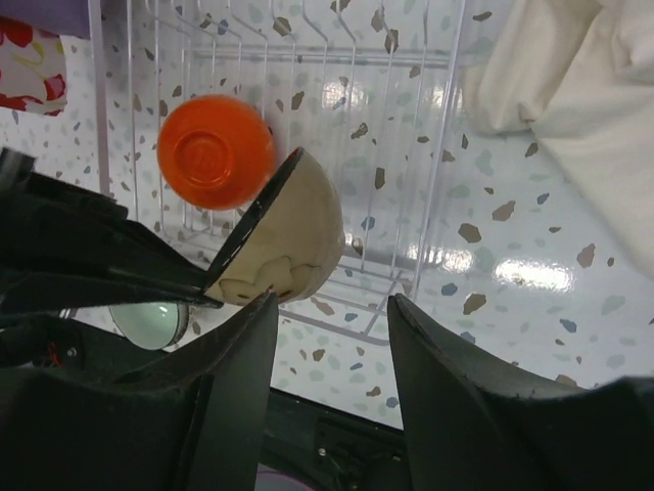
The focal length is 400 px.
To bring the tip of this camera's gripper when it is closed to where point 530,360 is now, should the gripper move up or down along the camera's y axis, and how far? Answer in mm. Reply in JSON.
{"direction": "down", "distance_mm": 82}

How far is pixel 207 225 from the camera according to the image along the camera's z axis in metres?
0.482

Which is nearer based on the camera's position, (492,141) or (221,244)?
(492,141)

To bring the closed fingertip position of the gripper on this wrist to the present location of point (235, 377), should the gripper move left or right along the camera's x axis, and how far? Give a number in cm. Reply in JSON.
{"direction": "left", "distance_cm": 2.0}

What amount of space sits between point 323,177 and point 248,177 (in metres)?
0.145

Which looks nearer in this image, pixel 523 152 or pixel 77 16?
pixel 523 152

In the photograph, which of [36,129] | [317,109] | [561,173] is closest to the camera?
[561,173]

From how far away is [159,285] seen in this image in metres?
0.228

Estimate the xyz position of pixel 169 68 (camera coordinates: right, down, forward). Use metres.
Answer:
(-0.188, -0.208, 0.452)

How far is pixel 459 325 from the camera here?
0.388m

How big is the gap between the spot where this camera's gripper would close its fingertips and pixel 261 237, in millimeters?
79

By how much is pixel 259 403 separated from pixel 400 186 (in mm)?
298

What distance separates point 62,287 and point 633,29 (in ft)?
1.070

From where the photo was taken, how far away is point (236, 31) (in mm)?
409

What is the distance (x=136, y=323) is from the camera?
0.477 metres

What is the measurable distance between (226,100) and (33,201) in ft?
0.732

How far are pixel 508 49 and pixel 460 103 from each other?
8.0 cm

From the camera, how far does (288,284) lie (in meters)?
0.234

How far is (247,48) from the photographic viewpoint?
40.8cm

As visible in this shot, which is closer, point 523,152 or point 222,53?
point 523,152

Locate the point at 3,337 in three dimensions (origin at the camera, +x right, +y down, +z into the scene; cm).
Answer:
(-50.3, 12.9, 60.2)

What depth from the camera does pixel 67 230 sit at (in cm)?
18.8

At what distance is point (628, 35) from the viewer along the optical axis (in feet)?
0.719

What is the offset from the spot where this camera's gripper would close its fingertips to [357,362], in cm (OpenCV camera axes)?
(2.6, 10.4, 29.3)

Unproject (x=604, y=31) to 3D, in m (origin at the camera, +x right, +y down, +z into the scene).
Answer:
(0.171, -0.140, 0.253)

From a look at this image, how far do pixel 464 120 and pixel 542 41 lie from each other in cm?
9.2

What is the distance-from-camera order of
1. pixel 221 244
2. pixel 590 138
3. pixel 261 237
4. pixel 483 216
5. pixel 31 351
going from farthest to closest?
pixel 31 351
pixel 221 244
pixel 483 216
pixel 590 138
pixel 261 237
